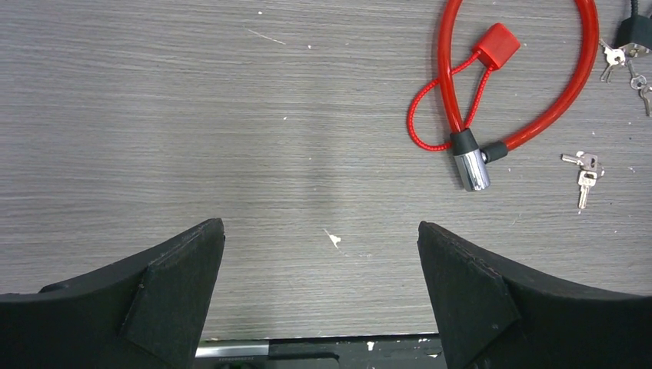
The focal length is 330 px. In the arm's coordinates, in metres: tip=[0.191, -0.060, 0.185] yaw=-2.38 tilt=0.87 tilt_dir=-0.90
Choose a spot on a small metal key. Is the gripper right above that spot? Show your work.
Small metal key: pixel (614, 54)
Going straight down, the gripper lands at: (302, 202)
Gap right in the image ~ 0.328 m
Gap up in the image ~ 0.156 m
Image right, in the arm's axes = (cos(yaw), sin(yaw)) = (cos(-2.38), sin(-2.38)) = (-0.724, -0.690)
Image up, in the arm's axes = (-sin(yaw), cos(yaw)) = (0.690, -0.724)
Move = gap right * image right + gap up * image up = 0.328 * (-0.724, -0.690) + 0.156 * (0.690, -0.724) = (-0.130, -0.339) m
Goal = tip + move = (0.191, -0.060) + (-0.130, -0.339) = (0.061, -0.399) m
Length of the move = sqrt((-0.130)**2 + (-0.339)**2) = 0.363 m
Lined up (within 0.02 m)? 0.363 >= 0.02, so no
